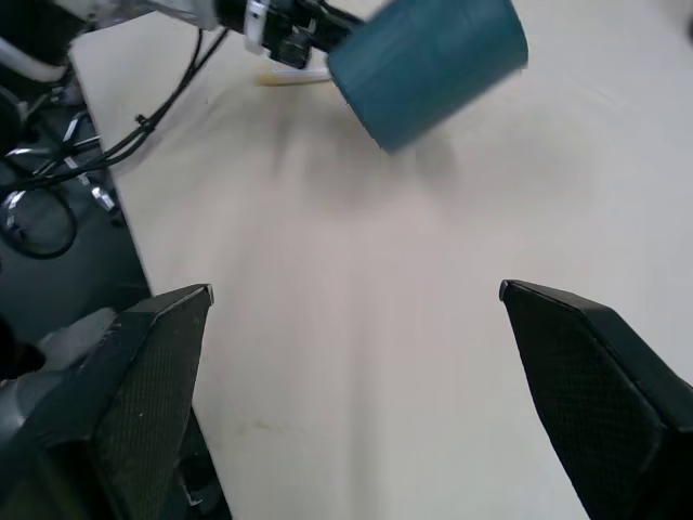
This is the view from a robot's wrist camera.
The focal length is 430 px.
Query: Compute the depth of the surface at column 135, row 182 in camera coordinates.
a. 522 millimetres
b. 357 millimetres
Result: b. 357 millimetres
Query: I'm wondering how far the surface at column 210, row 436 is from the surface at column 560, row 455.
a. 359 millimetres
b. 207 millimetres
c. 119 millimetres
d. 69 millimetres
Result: b. 207 millimetres
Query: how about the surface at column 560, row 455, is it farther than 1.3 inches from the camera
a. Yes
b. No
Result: a. Yes
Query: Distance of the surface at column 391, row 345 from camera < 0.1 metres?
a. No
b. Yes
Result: a. No
